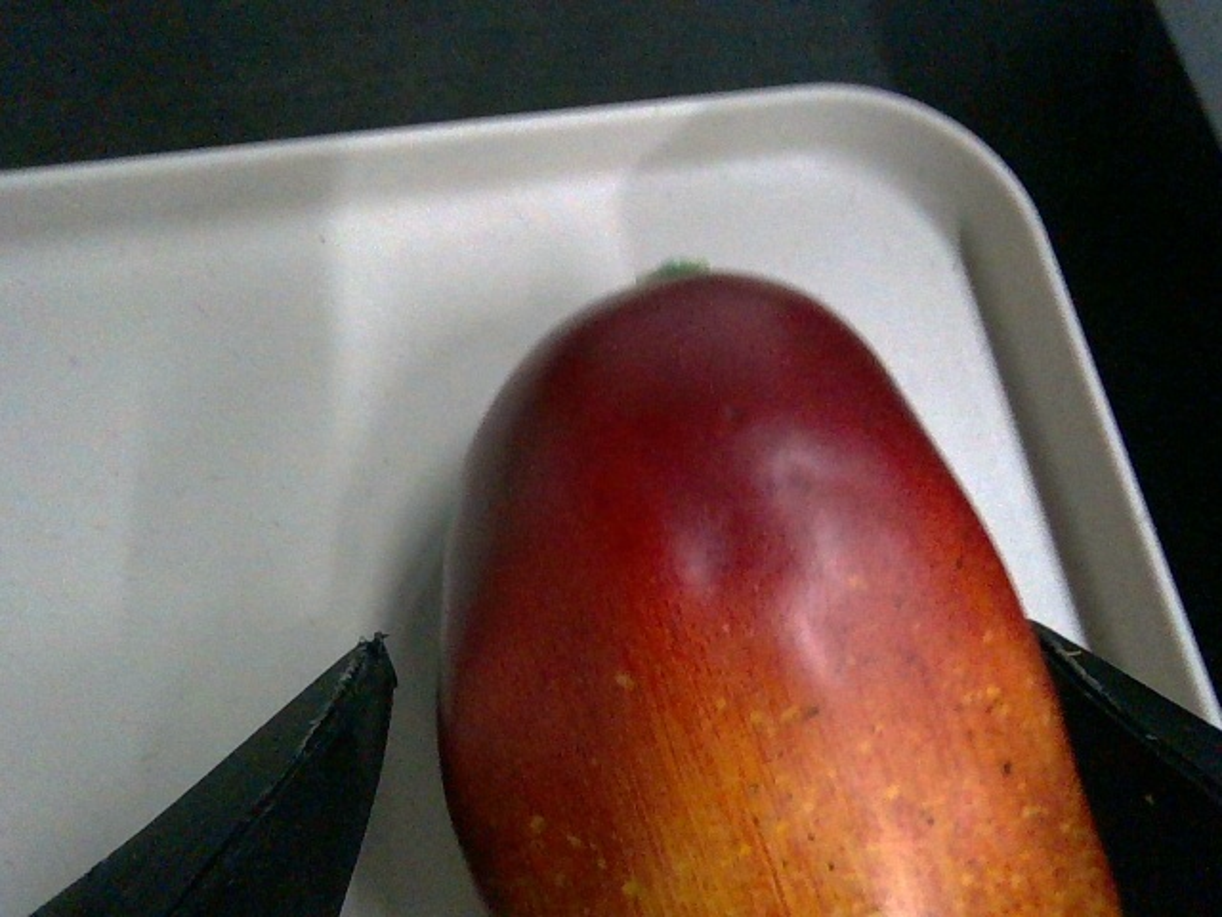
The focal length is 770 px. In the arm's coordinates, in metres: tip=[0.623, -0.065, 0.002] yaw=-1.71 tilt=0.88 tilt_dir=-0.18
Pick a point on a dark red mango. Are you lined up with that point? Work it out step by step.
Dark red mango: at (764, 633)
Going straight down, the gripper lands at: (697, 646)
Gap right in the picture ≈ 0.002 m
Gap up in the picture ≈ -0.004 m
Picture right, in the arm's axes = (cos(yaw), sin(yaw)) = (cos(-1.71), sin(-1.71)) = (-0.139, -0.990)
Picture up, in the arm's axes = (-sin(yaw), cos(yaw)) = (0.990, -0.139)
Move = gap right * picture right + gap up * picture up = 0.002 * (-0.139, -0.990) + (-0.004) * (0.990, -0.139) = (-0.004, -0.001) m
New position = tip + move = (0.623, -0.065) + (-0.004, -0.001) = (0.619, -0.066) m
Length of the move = sqrt((-0.004)^2 + (-0.001)^2) = 0.004 m
Lined up (within 0.02 m)? 0.004 < 0.02, so yes
